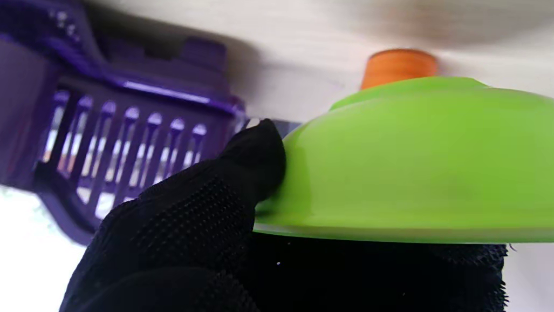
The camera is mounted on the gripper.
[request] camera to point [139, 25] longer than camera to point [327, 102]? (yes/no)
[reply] no
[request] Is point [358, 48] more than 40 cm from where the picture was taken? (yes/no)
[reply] no
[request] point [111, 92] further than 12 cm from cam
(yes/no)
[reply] yes
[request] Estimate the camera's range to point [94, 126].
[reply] 25.1 cm
